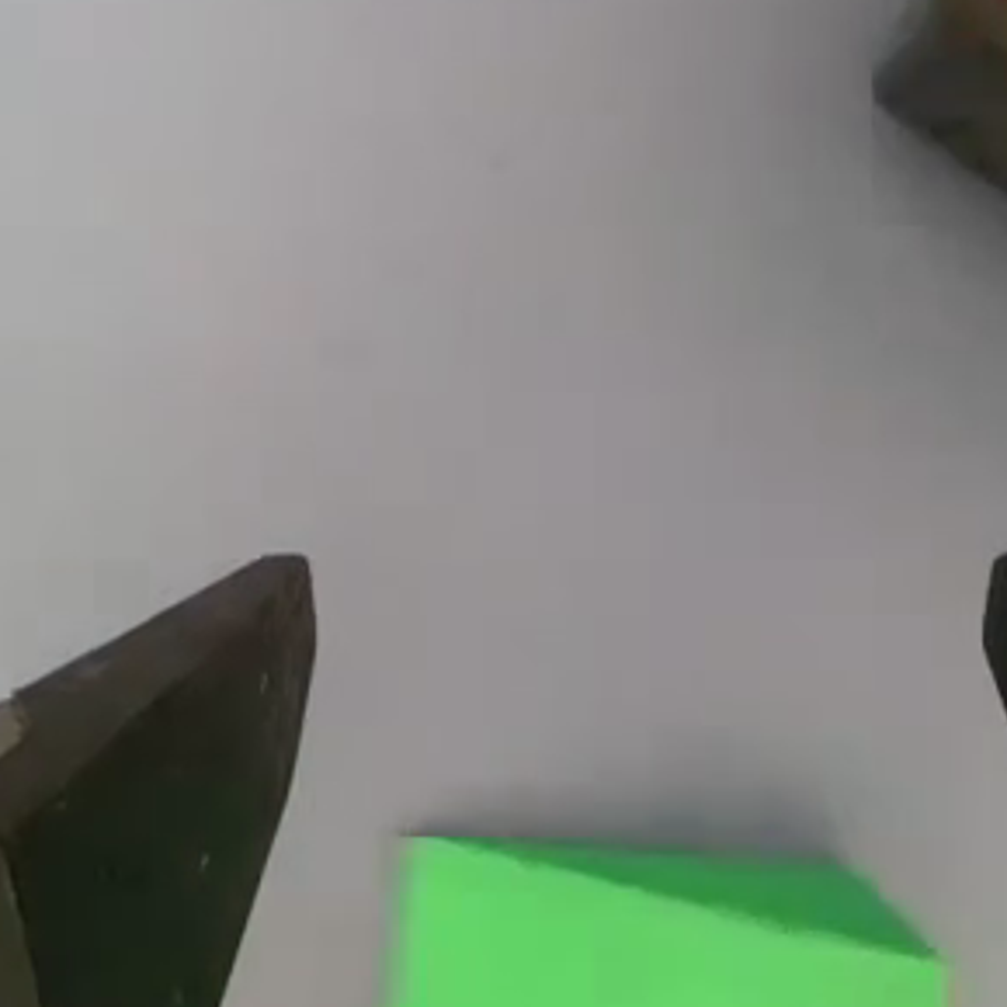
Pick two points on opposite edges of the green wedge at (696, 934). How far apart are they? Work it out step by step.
True size ≈ 6.5 cm
Opposite edges: (390, 934), (918, 934)
Apparent size = 918 − 390 = 528 px
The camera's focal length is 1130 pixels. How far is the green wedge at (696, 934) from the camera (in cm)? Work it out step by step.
Distance = focal length × true size / apparent size = 1130 × 6.5 / 528 = 13.9 cm
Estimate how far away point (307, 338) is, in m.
0.142
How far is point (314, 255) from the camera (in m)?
0.142
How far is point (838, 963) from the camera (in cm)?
12.9
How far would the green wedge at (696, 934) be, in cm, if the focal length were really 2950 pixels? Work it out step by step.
Distance = focal length × true size / apparent size = 2950 × 6.5 / 528 = 36.3 cm
